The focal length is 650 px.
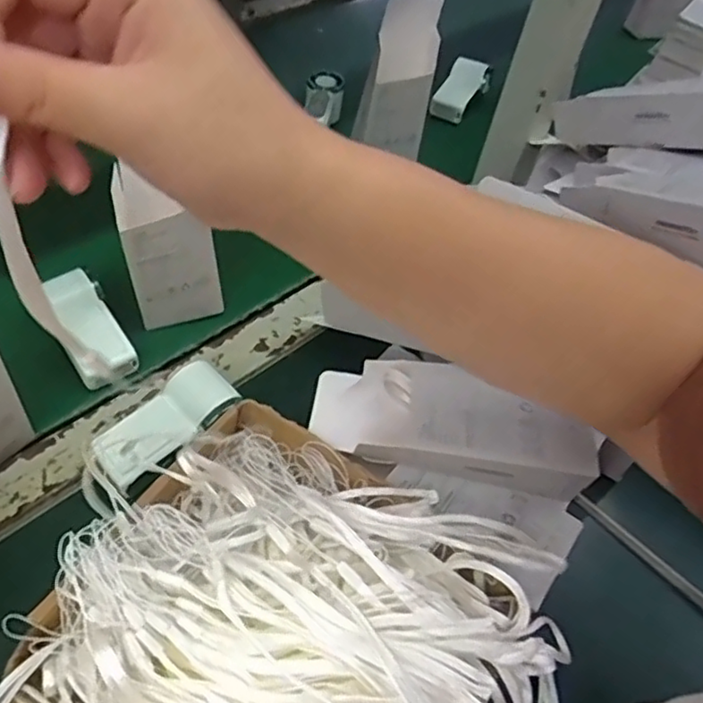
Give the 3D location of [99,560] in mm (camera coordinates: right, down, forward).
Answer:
(-112, 93, 283)

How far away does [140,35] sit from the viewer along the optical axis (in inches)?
6.60

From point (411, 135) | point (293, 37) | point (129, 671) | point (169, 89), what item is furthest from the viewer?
point (293, 37)

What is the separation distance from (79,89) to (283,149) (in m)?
0.06

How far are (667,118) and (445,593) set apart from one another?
368 millimetres

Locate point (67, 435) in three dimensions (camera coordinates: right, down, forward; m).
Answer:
(-0.185, 0.054, 0.408)

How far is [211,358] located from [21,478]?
148 millimetres

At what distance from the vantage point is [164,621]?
0.27 metres

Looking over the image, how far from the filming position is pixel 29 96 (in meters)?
0.16

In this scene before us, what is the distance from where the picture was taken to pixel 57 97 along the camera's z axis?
0.527 feet

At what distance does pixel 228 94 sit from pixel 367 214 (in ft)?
0.21

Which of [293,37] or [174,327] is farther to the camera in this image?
[293,37]

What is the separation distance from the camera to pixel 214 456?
347mm

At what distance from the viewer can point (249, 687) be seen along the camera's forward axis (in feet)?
0.89

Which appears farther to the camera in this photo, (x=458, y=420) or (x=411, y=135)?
(x=411, y=135)

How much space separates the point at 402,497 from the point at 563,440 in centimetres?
9.1

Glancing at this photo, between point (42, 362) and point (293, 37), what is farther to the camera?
point (293, 37)

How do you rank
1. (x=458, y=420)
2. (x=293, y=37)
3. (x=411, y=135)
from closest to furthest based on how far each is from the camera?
(x=458, y=420)
(x=411, y=135)
(x=293, y=37)

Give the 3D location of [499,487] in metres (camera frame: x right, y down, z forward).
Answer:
(0.085, 0.079, 0.388)

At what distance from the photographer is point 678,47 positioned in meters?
0.56

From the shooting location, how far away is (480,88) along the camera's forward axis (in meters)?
0.75

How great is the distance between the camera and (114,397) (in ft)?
1.43

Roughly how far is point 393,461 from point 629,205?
0.22 metres
